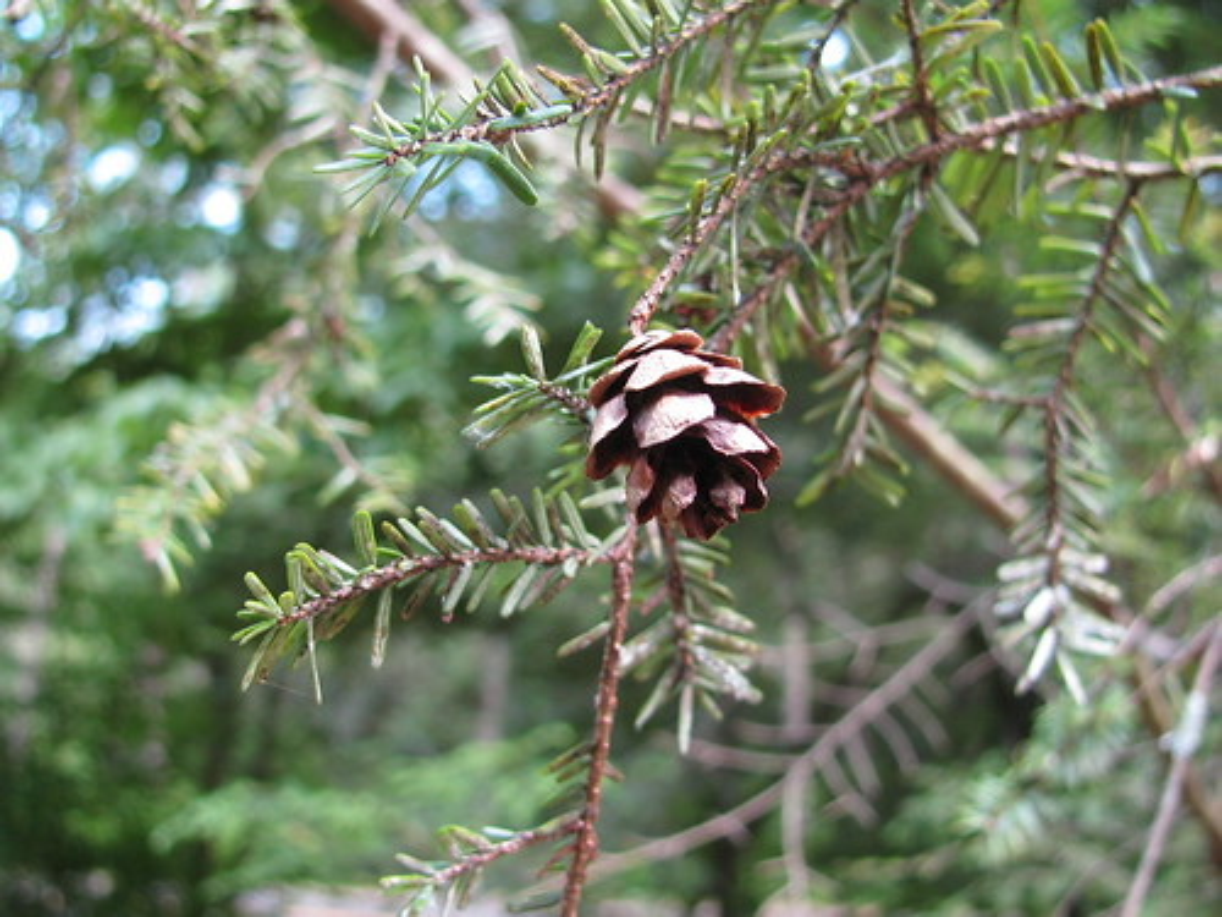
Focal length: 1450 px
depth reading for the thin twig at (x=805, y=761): 29.8 cm
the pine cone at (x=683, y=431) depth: 12.1 cm
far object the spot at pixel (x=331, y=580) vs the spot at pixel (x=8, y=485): the spot at pixel (x=8, y=485)
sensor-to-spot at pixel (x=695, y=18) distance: 14.1 cm
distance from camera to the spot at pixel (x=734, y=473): 12.4 cm
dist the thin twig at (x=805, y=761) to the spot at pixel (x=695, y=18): 19.2 cm
